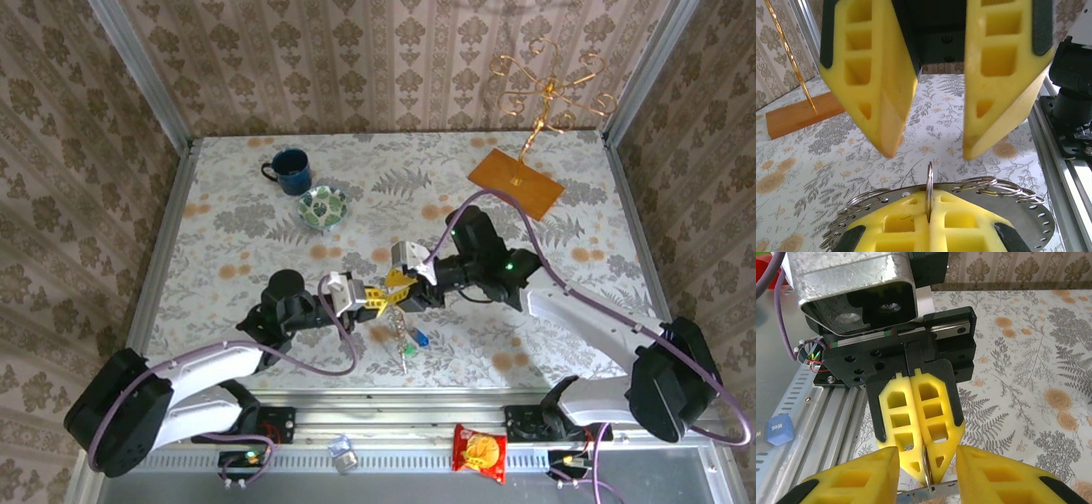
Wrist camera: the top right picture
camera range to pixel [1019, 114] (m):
0.068
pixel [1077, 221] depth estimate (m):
0.243
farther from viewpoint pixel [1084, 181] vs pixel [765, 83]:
pixel [765, 83]
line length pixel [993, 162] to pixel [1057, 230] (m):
0.122
